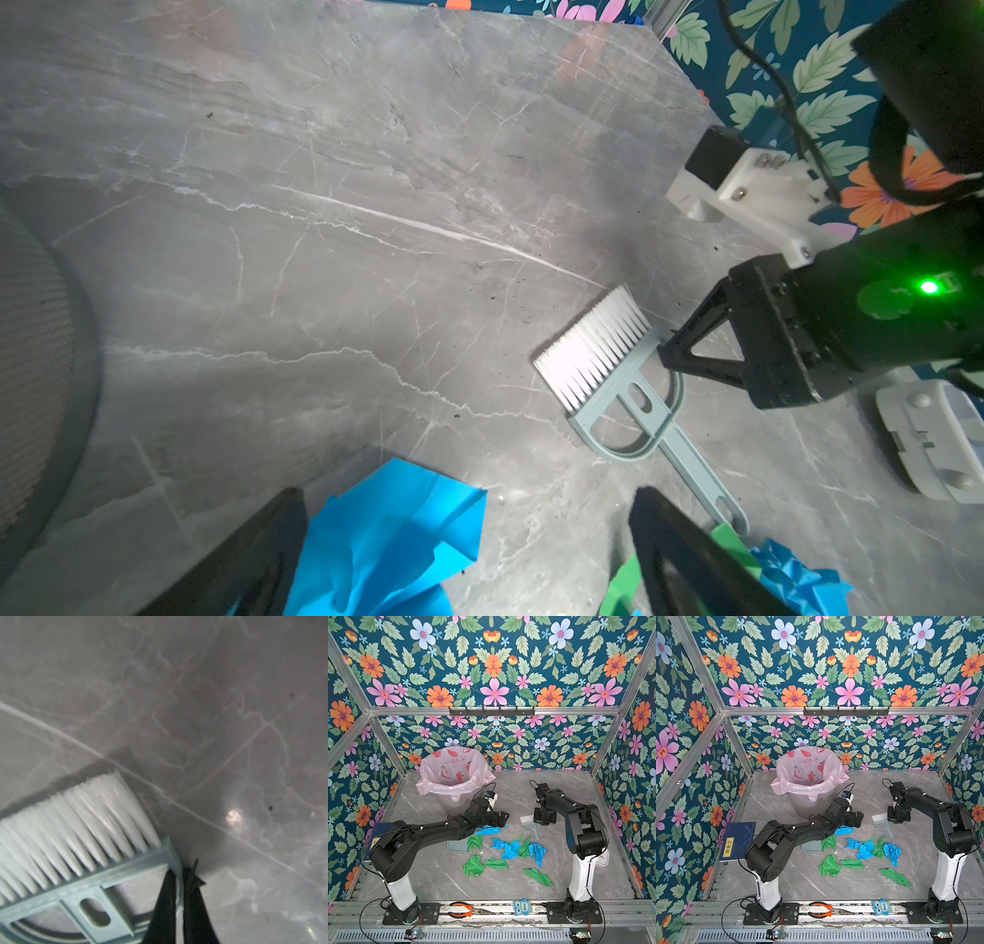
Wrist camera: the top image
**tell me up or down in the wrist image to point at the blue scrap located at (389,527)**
Down

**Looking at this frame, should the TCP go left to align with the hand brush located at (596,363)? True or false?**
False

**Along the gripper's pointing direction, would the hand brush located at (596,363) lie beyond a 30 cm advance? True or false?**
False

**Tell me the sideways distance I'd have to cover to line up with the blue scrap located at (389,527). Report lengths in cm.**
Left 3.7 cm

